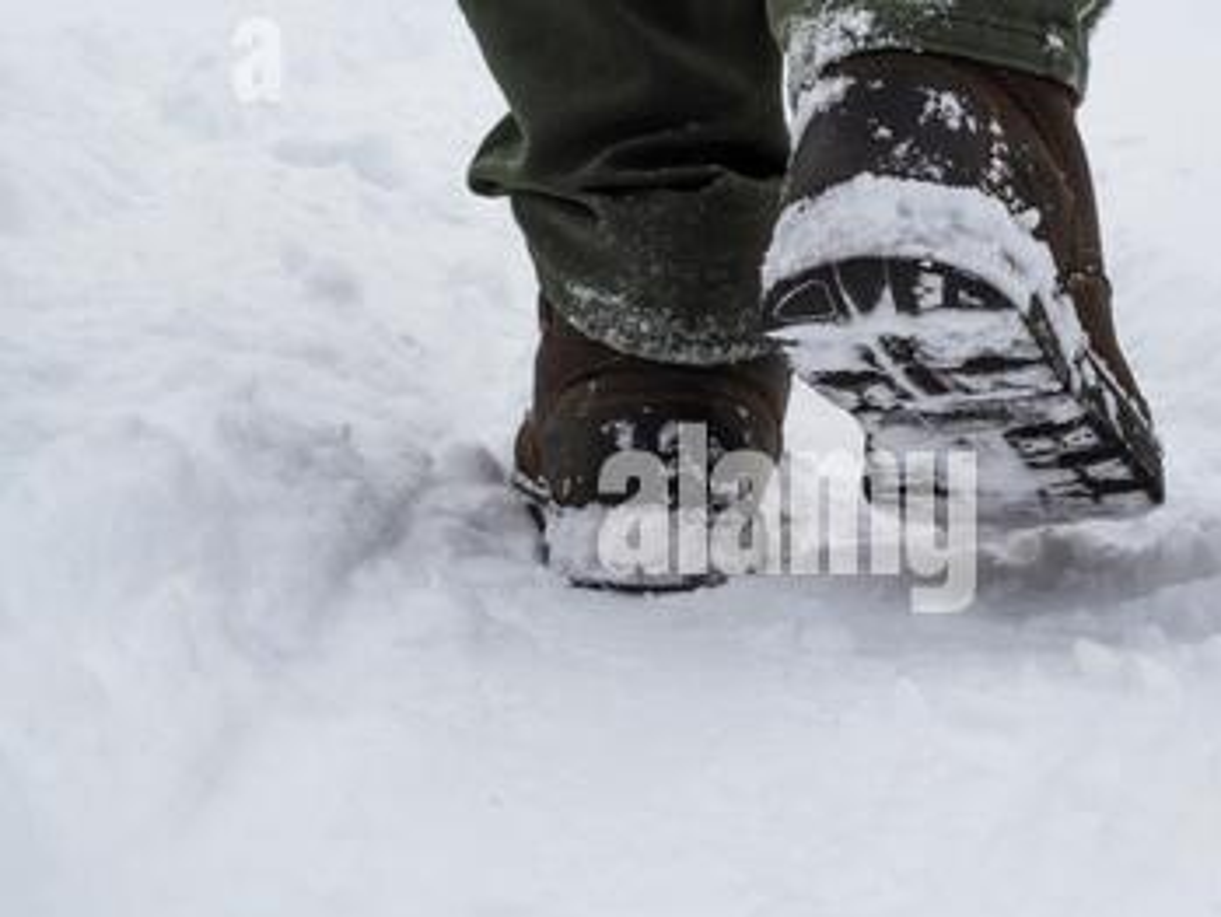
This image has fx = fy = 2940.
The distance from the camera to the brown leather boot at (x=963, y=285) is 1.10 m.
distance from the boot sole at (x=970, y=386) to the brown leather boot at (x=963, y=285) is roughly 0.06 m
Measured across, the brown leather boot at (x=963, y=285) comes to 0.13 m.
The boot sole at (x=970, y=386) measures 0.10 m across.
